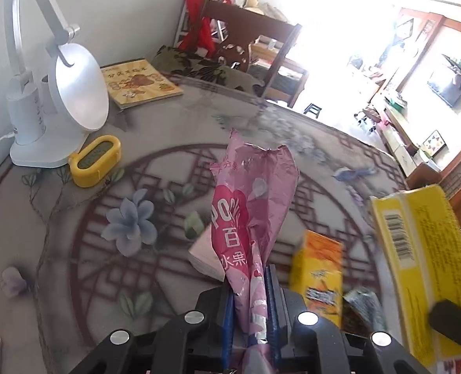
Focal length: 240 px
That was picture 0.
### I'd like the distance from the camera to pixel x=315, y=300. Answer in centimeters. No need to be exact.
22 cm

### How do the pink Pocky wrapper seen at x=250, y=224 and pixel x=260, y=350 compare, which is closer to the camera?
Pixel x=260, y=350

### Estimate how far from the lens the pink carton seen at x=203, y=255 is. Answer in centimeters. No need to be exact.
24 cm

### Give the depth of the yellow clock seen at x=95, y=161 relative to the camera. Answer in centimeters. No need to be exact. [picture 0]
29 cm

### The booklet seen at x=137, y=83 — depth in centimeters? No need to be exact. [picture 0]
49 cm

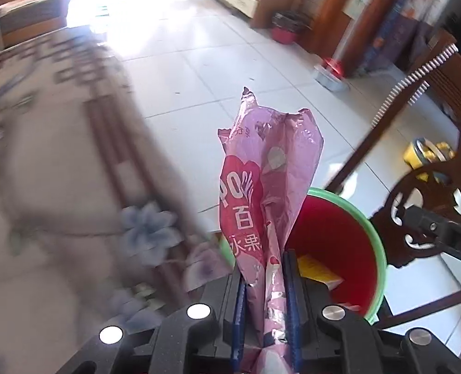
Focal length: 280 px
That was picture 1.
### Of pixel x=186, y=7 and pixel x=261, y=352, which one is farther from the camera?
Pixel x=186, y=7

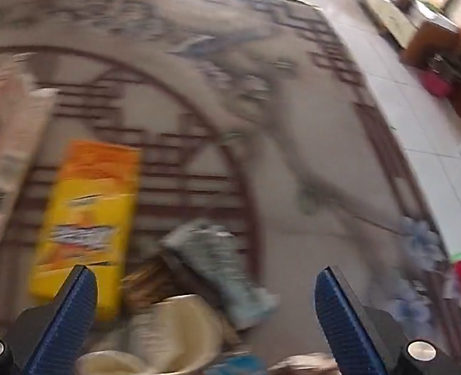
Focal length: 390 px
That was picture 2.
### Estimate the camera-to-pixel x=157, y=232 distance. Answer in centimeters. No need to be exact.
31 cm

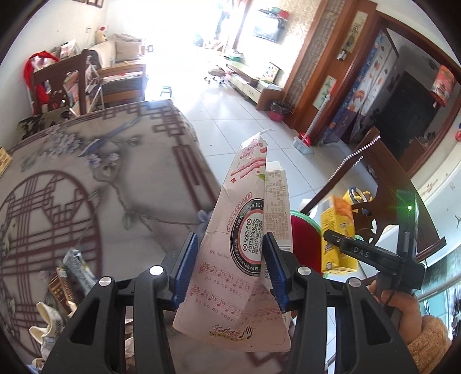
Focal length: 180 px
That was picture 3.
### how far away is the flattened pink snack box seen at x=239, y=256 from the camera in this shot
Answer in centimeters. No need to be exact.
10 cm

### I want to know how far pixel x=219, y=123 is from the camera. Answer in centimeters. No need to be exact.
188 cm

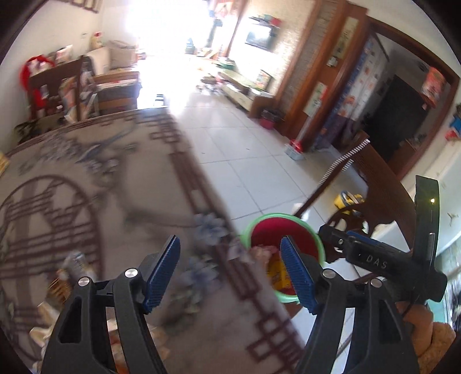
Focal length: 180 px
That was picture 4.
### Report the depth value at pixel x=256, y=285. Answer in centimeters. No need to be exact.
26 cm

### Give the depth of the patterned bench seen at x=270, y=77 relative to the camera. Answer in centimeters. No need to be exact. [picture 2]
48 cm

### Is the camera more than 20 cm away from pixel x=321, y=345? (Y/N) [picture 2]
Y

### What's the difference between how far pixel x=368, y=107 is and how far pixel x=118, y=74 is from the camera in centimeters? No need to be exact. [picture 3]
65 cm

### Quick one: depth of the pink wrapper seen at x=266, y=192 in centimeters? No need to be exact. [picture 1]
12 cm

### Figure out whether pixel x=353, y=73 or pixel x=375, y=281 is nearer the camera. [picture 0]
Pixel x=375, y=281

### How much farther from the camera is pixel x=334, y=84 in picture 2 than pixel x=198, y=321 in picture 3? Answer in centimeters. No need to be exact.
43 cm

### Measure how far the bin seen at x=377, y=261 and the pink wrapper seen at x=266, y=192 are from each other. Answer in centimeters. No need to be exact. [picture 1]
35 cm

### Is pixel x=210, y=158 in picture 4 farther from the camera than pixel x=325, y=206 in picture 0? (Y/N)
Y

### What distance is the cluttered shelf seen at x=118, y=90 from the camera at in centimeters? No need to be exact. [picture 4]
141 cm

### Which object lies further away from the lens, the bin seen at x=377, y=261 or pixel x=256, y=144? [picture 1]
The bin seen at x=377, y=261

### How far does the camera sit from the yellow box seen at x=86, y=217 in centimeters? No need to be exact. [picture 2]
25 cm

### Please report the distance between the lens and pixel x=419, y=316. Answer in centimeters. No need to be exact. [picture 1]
41 cm

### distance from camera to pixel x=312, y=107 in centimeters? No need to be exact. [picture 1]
168 cm

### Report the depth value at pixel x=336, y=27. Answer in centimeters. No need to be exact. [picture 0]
365 cm

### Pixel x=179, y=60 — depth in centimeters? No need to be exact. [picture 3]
327 cm

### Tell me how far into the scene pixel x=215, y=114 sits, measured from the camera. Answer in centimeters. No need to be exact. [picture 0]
48 cm

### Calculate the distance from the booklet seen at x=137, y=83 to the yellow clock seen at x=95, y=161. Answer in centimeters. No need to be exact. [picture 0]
29 cm

